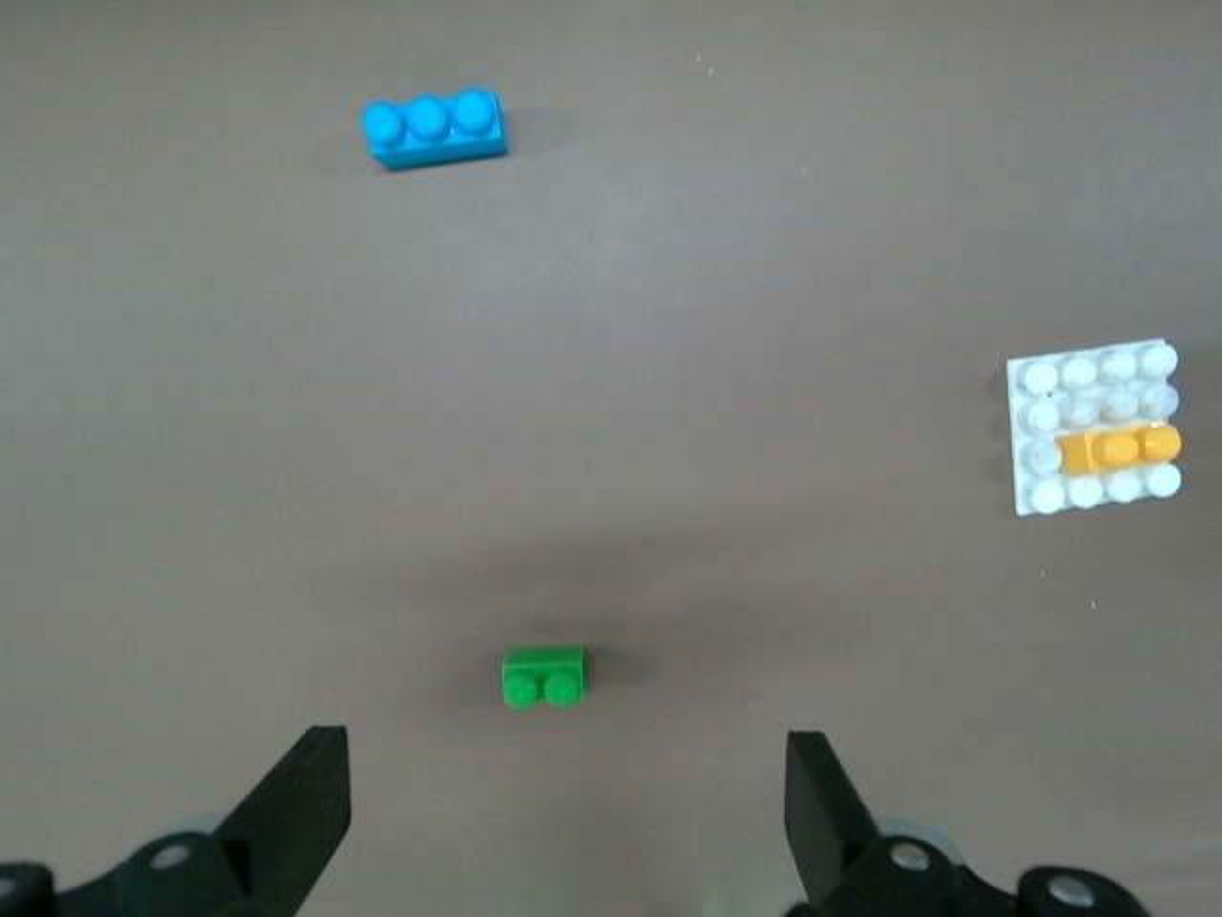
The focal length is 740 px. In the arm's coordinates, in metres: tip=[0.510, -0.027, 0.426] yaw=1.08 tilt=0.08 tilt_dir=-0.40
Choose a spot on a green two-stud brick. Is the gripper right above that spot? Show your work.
Green two-stud brick: pixel (537, 673)
Where the gripper would land: (600, 456)
Error right in the picture ≈ -0.052 m
Error up in the picture ≈ -0.160 m
Picture right, in the arm's axes = (cos(yaw), sin(yaw)) = (cos(1.08), sin(1.08)) = (0.471, 0.882)
Picture up, in the arm's axes = (-sin(yaw), cos(yaw)) = (-0.882, 0.471)
Move = error right × picture right + error up × picture up = -0.052 × (0.471, 0.882) + (-0.160) × (-0.882, 0.471) = (0.117, -0.121) m
New position = tip + move = (0.510, -0.027) + (0.117, -0.121) = (0.627, -0.148) m
Distance to move = √(0.117² + (-0.121)²) = 0.168 m
Lined up (within 0.02 m)? 0.168 ≥ 0.02, so no
